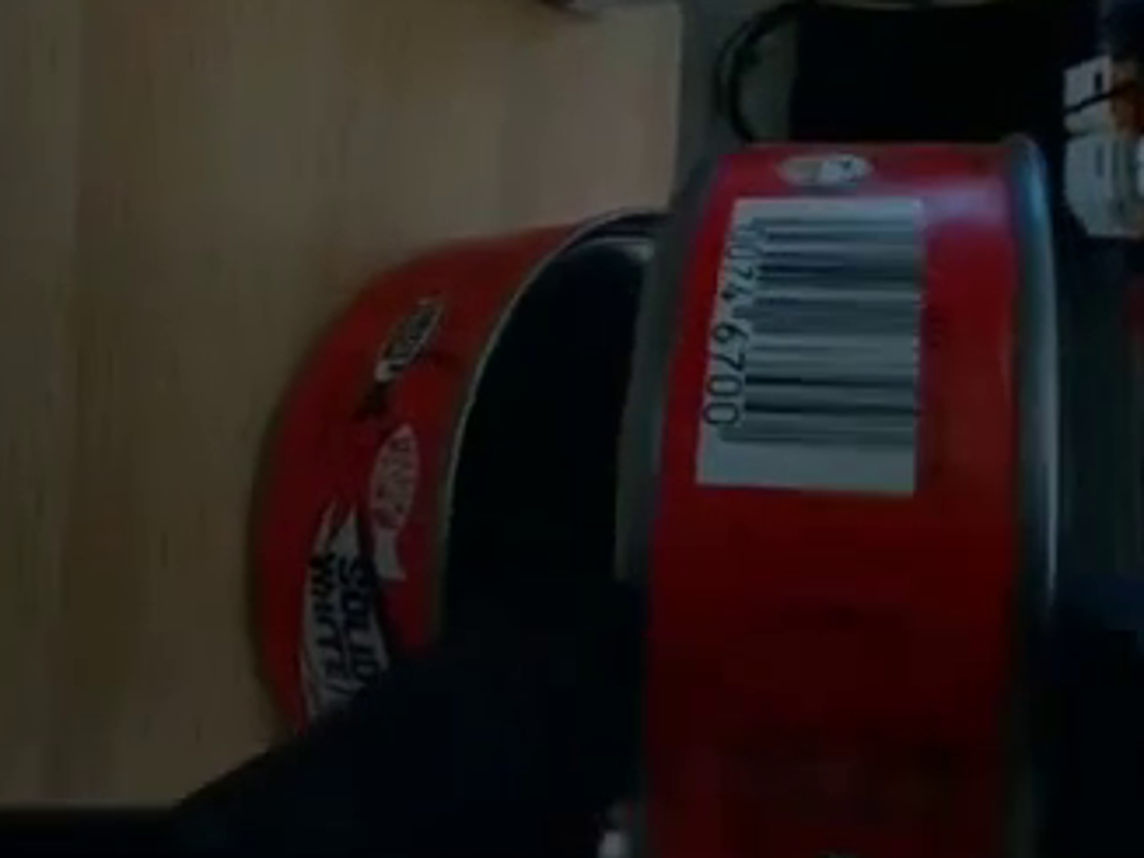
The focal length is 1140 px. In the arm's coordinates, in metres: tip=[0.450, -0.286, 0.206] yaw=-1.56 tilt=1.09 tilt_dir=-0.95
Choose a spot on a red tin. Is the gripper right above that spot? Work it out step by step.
Red tin: pixel (848, 506)
Spot straight below the gripper: (338, 563)
Gap right in the picture ~ -0.020 m (measured parallel to the ground, though from here the point appears right of the landing spot)
Gap up in the picture ~ 0.004 m
Picture right, in the arm's axes = (cos(yaw), sin(yaw)) = (cos(-1.56), sin(-1.56)) = (0.011, -1.000)
Picture up, in the arm's axes = (-sin(yaw), cos(yaw)) = (1.000, 0.011)
Move = gap right * picture right + gap up * picture up = -0.020 * (0.011, -1.000) + 0.004 * (1.000, 0.011) = (0.004, 0.020) m
New position = tip + move = (0.450, -0.286) + (0.004, 0.020) = (0.454, -0.266) m
Distance to move = sqrt(0.004**2 + 0.020**2) = 0.02040 m
Lined up (within 0.02 m)? 0.02040 >= 0.02, so no
